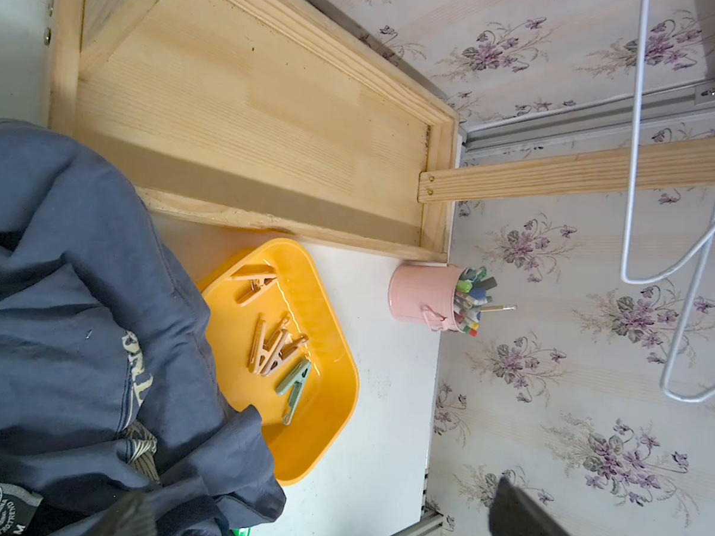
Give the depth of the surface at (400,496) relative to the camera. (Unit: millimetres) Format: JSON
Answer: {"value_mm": 715}
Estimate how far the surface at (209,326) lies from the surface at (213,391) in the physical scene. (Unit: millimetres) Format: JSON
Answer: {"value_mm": 111}
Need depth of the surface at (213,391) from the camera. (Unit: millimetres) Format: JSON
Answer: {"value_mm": 324}
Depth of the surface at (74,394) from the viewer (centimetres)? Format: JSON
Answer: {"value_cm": 24.4}
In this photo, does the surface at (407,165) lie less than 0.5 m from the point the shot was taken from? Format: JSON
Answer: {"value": false}
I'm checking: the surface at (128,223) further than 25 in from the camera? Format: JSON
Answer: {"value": false}
